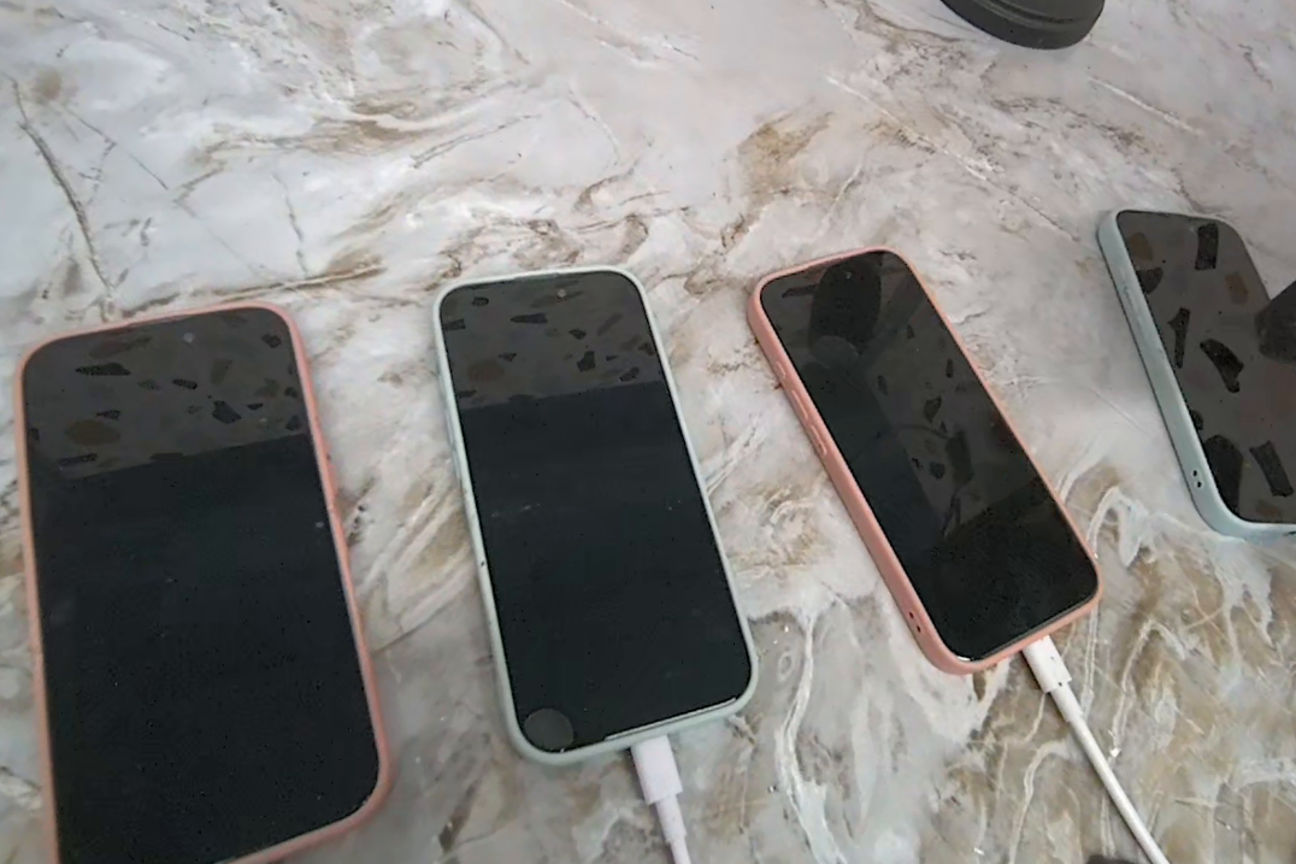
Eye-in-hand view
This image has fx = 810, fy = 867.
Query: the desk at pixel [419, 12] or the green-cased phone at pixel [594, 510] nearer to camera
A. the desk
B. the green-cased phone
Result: B.
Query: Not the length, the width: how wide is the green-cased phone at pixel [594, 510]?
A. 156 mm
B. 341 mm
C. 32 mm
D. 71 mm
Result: D.
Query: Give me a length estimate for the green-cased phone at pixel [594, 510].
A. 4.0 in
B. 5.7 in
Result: B.
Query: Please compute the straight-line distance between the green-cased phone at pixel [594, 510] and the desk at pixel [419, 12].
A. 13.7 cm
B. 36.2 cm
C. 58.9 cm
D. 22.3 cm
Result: D.
